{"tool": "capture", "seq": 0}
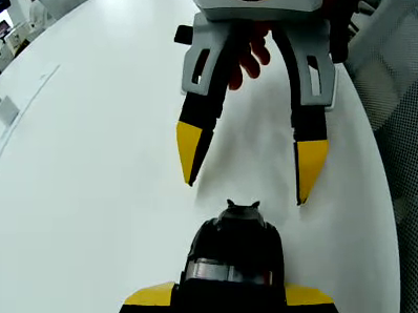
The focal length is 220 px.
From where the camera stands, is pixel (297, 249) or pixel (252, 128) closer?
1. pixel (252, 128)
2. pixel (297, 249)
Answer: 2. pixel (297, 249)
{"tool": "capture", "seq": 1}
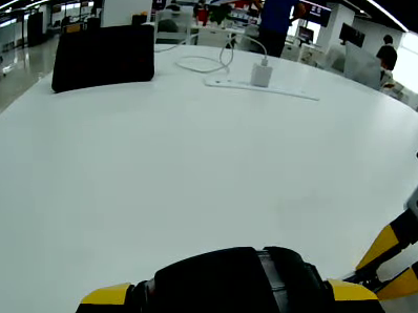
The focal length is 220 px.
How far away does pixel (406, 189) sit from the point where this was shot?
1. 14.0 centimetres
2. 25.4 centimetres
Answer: 2. 25.4 centimetres
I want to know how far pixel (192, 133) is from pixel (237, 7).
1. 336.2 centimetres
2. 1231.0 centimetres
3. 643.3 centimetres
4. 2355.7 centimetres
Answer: 3. 643.3 centimetres
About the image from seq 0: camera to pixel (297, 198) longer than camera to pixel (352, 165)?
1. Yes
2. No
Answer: 2. No
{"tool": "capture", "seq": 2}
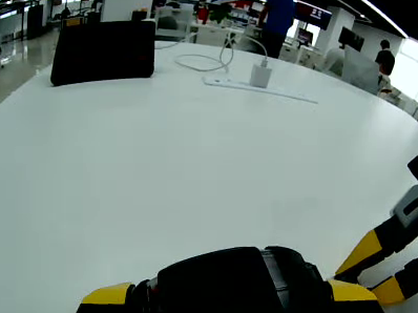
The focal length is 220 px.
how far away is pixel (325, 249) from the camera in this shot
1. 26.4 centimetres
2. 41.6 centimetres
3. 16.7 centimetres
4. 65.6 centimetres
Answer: 3. 16.7 centimetres
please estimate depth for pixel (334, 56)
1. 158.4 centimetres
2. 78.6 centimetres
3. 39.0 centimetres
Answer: 1. 158.4 centimetres
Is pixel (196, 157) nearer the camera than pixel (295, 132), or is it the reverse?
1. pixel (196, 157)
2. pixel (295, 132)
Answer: 1. pixel (196, 157)
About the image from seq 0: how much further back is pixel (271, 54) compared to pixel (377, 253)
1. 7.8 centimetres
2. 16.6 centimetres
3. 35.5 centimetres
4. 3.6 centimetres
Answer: 2. 16.6 centimetres
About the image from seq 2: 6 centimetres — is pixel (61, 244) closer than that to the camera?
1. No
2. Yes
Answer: 1. No
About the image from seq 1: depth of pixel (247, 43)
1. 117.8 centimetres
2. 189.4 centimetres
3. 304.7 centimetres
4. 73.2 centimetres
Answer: 3. 304.7 centimetres
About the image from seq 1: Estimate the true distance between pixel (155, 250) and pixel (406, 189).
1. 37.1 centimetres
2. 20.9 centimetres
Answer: 1. 37.1 centimetres
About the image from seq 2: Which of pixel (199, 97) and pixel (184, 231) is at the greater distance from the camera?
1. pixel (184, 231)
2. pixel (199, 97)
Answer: 2. pixel (199, 97)
